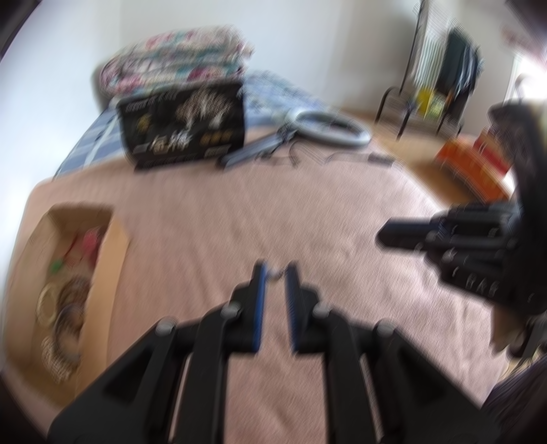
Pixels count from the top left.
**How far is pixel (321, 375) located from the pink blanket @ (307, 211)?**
23.4 centimeters

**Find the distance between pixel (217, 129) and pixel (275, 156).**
13.4 centimeters

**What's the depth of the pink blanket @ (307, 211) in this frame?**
32.7 centimeters

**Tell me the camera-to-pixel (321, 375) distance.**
16.7 centimeters

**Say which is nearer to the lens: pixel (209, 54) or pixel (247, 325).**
pixel (247, 325)

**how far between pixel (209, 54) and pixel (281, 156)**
77.0 centimeters

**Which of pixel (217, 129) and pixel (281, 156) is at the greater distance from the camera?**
pixel (281, 156)

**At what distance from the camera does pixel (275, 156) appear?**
42.8 centimeters

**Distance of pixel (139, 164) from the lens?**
35.1 centimeters

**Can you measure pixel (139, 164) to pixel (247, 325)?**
40.7 centimeters

